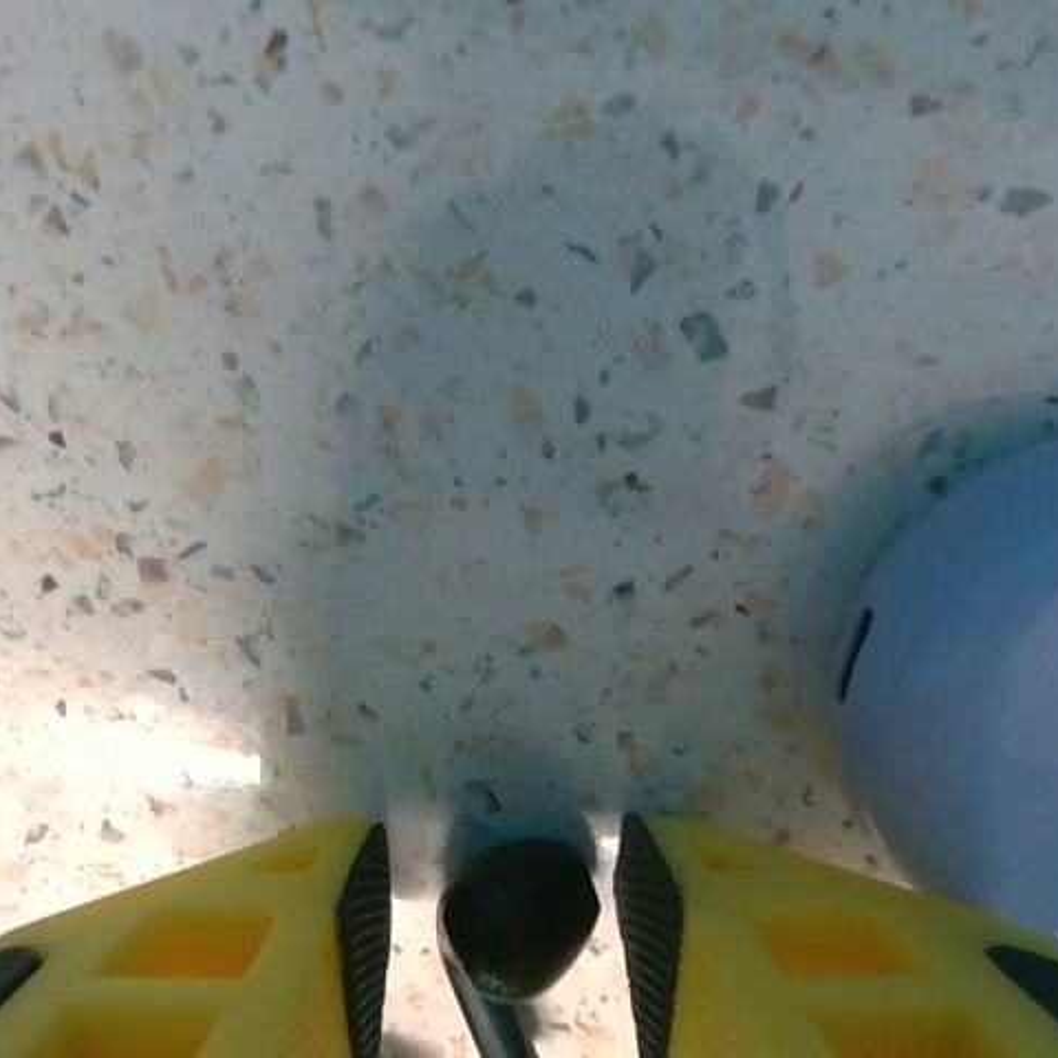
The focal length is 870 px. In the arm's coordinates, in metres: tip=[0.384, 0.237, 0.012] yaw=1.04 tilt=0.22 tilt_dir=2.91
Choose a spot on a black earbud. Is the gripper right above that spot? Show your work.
Black earbud: at (521, 915)
Spot straight below the gripper: (505, 858)
Error right in the picture ≈ 0.002 m
Error up in the picture ≈ -0.001 m
Picture right, in the arm's axes = (cos(yaw), sin(yaw)) = (cos(1.04), sin(1.04)) = (0.506, 0.862)
Picture up, in the arm's axes = (-sin(yaw), cos(yaw)) = (-0.862, 0.506)
Move = error right · picture right + error up · picture up = 0.002 · (0.506, 0.862) + (-0.001) · (-0.862, 0.506) = (0.002, 0.001) m
Goal = tip + move = (0.384, 0.237) + (0.002, 0.001) = (0.386, 0.238) m
Distance to move = √(0.002² + 0.001²) = 0.002 m
Lined up (within 0.02 m)? 0.002 < 0.02, so yes
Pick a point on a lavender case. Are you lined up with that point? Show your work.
Lavender case: at (1041, 706)
Spot straight below the gripper: (505, 858)
Error right in the picture ≈ 0.042 m
Error up in the picture ≈ 0.027 m
Picture right, in the arm's axes = (cos(yaw), sin(yaw)) = (cos(1.04), sin(1.04)) = (0.506, 0.862)
Picture up, in the arm's axes = (-sin(yaw), cos(yaw)) = (-0.862, 0.506)
Move = error right · picture right + error up · picture up = 0.042 · (0.506, 0.862) + 0.027 · (-0.862, 0.506) = (-0.002, 0.050) m
Goal = tip + move = (0.384, 0.237) + (-0.002, 0.050) = (0.382, 0.287) m
Distance to move = √((-0.002)² + 0.050²) = 0.050 m
Lined up (within 0.02 m)? 0.050 ≥ 0.02, so no
